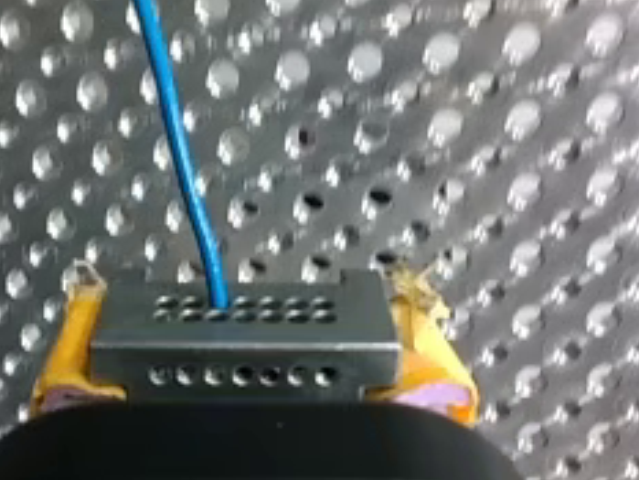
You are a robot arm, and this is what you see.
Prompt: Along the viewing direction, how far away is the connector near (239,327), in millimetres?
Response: The depth is 111 millimetres.

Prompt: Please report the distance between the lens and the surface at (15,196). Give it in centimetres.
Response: The surface at (15,196) sits about 25.7 centimetres away.

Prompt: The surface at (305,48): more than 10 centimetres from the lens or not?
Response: yes

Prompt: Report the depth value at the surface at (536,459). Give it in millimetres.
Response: The surface at (536,459) sits about 264 millimetres away.

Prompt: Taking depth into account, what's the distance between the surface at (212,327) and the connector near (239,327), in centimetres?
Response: Roughly 0.4 centimetres.

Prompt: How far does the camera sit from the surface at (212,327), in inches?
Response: About 4.3 inches.

